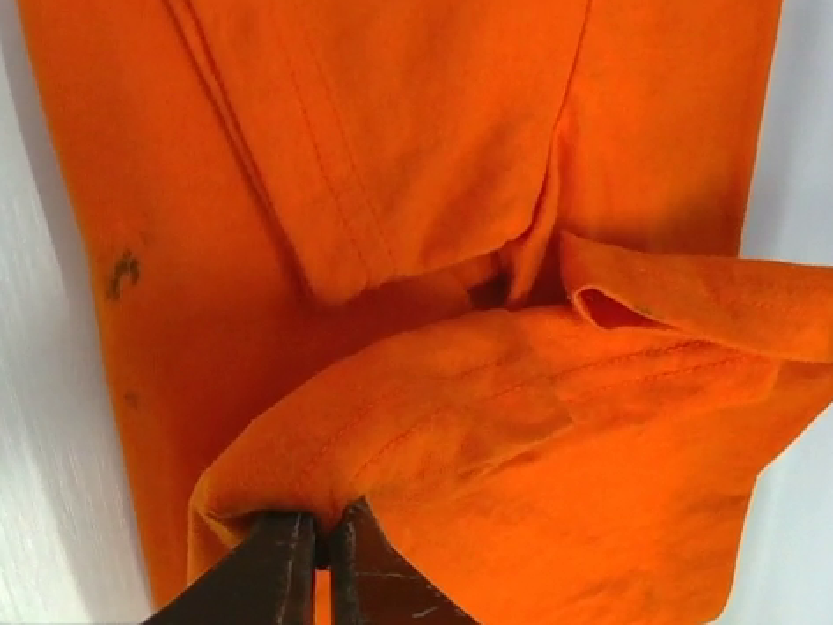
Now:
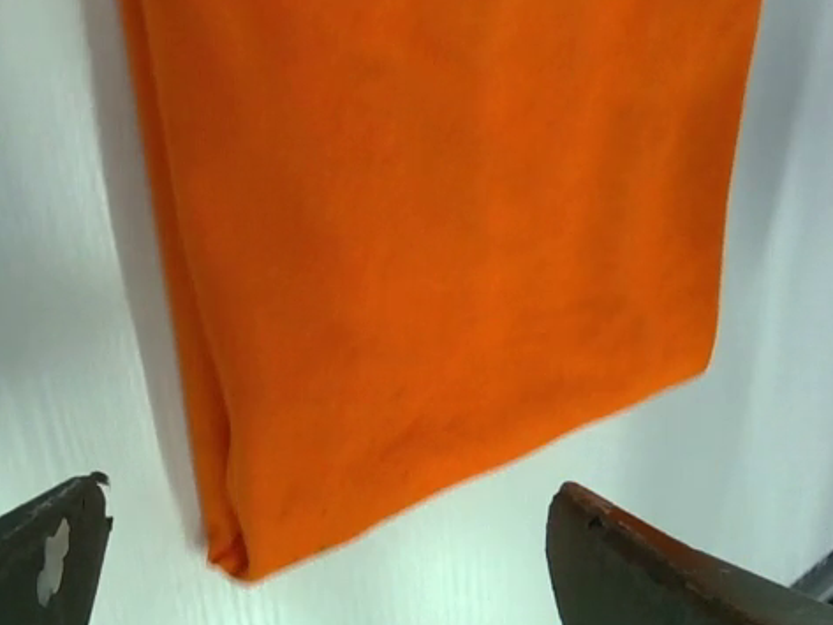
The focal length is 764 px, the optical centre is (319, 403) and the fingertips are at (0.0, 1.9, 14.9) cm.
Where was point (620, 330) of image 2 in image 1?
[631, 602]
